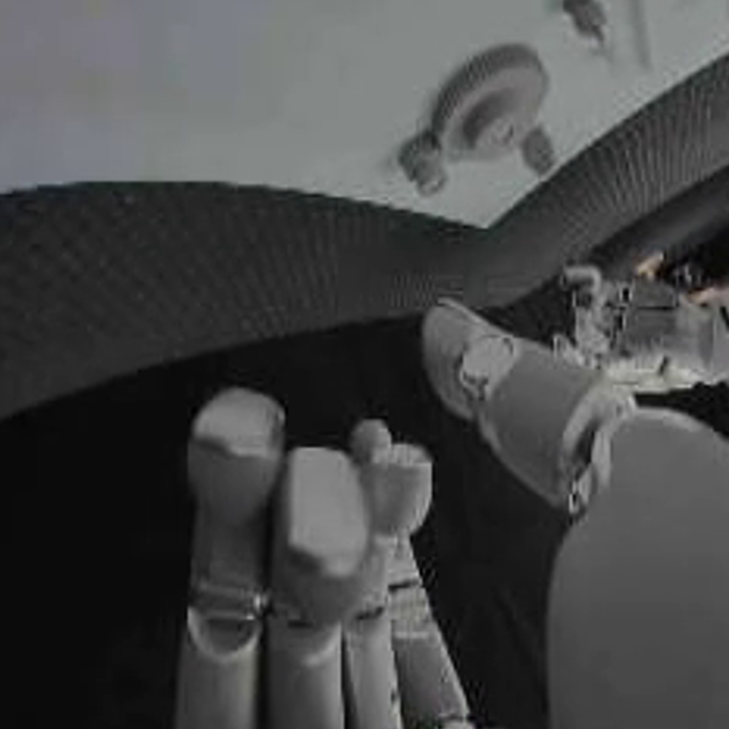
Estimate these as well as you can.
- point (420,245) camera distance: 34.5 centimetres
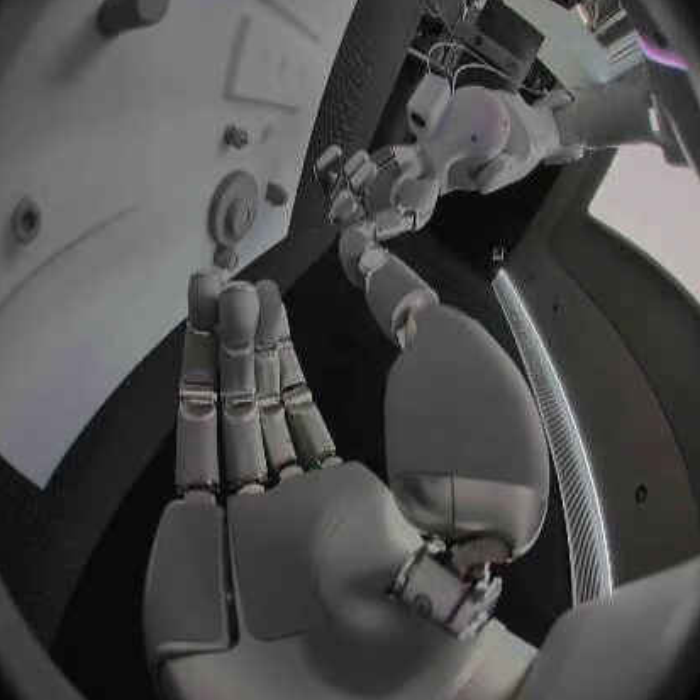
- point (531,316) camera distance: 175.6 centimetres
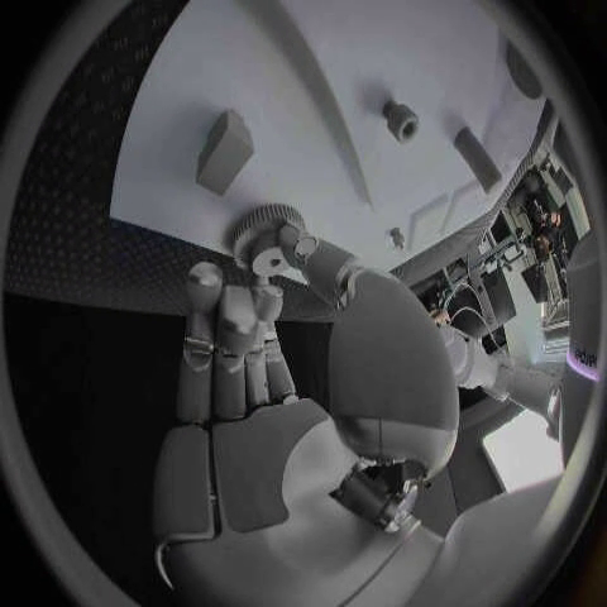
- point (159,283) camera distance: 13.6 centimetres
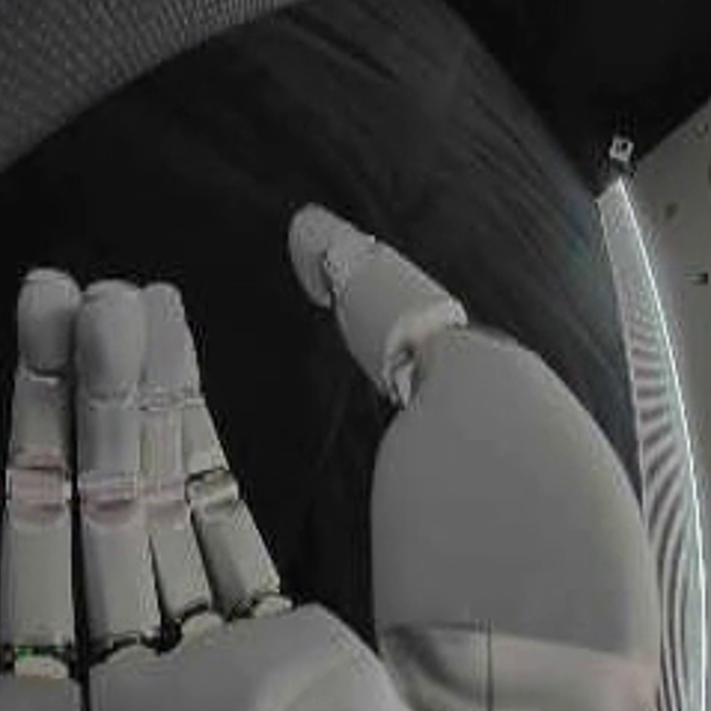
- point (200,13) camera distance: 30.2 centimetres
